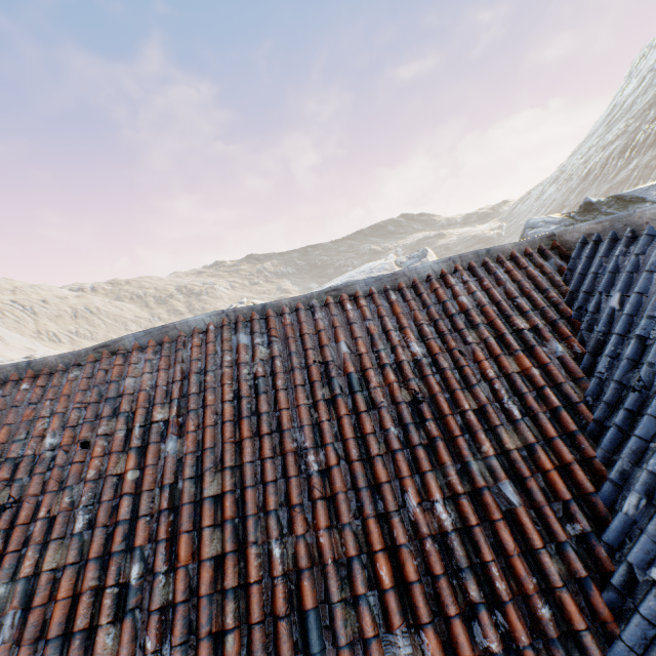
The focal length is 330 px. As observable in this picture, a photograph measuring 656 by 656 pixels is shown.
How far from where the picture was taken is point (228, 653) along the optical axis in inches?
85.7

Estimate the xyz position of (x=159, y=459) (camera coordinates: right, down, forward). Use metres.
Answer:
(-1.61, 1.25, 3.12)

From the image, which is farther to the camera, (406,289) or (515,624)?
(406,289)

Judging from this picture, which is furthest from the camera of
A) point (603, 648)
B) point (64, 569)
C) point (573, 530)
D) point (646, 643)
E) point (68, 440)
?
point (68, 440)

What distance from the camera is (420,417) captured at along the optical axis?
305 centimetres

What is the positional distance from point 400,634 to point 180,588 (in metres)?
1.59

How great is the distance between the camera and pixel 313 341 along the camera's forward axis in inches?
148

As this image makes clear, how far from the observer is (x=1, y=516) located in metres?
2.94

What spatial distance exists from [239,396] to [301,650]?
202 cm

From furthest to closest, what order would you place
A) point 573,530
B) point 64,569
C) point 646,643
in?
point 64,569 > point 573,530 > point 646,643

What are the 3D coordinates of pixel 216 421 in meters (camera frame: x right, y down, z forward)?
(-1.11, 0.94, 3.28)

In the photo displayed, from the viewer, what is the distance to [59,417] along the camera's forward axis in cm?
353

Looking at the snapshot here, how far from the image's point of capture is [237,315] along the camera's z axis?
4.07m

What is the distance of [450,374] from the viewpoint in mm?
3250

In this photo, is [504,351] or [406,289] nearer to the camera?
[504,351]

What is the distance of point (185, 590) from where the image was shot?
7.98 feet

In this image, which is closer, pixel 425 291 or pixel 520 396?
pixel 520 396

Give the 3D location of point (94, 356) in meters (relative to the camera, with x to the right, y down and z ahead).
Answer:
(-2.85, 0.35, 4.02)

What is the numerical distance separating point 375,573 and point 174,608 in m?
1.47

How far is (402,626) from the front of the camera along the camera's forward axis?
216 cm

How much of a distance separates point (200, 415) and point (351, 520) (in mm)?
1778

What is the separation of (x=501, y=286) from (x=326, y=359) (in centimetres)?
226

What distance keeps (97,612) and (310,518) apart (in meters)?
1.69
